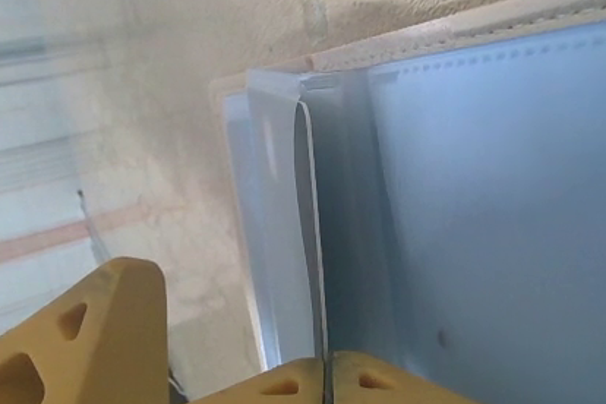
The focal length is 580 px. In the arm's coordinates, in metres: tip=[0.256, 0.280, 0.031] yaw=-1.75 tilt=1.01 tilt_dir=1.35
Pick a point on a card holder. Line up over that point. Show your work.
Card holder: at (564, 265)
Going straight down, the gripper lands at: (399, 350)
Gap right in the image ~ 0.026 m
Gap up in the image ~ 0.032 m
Image right, in the arm's axes = (cos(yaw), sin(yaw)) = (cos(-1.75), sin(-1.75)) = (-0.178, -0.984)
Image up, in the arm's axes = (-sin(yaw), cos(yaw)) = (0.984, -0.178)
Move = gap right * image right + gap up * image up = 0.026 * (-0.178, -0.984) + 0.032 * (0.984, -0.178) = (0.027, -0.031) m
Goal = tip + move = (0.256, 0.280) + (0.027, -0.031) = (0.283, 0.249) m
Distance to move = sqrt(0.027**2 + (-0.031)**2) = 0.041 m
Lined up already (within 0.02 m)? 0.041 >= 0.02, so no
